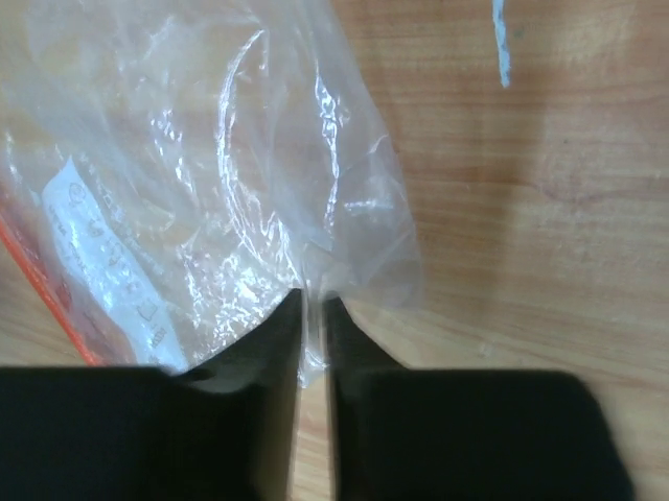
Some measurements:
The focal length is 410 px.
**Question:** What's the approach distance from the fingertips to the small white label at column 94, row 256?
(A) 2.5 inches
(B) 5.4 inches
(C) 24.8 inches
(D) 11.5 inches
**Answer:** A

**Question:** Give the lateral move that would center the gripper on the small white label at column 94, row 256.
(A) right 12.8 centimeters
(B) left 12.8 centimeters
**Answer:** B

